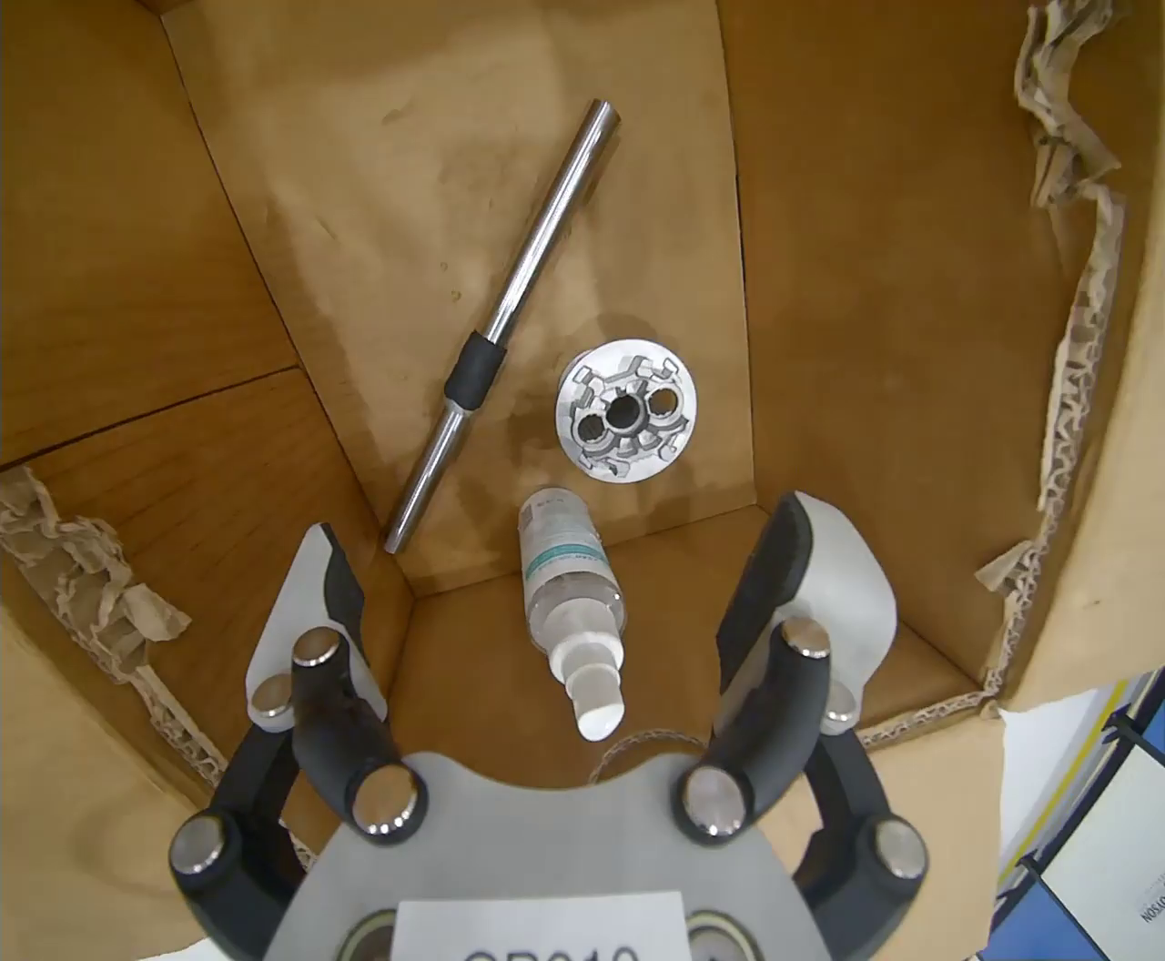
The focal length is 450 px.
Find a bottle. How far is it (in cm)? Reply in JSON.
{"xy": [571, 584], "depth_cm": 18.8}
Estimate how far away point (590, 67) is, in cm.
17.9
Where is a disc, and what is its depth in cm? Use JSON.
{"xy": [625, 420], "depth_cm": 20.5}
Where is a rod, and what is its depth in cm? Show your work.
Location: (528, 272)
Edges: (385, 550), (609, 103)
Span in pixels = sqrt((609 - 385)**2 + (550 - 103)**2) = 500 px
True span ~ 24.6 cm
Distance from the camera = focal length * true span / span in pixels = 450 * 24.6 / 500 = 22.1 cm
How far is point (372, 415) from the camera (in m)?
0.231
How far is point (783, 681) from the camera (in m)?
0.068
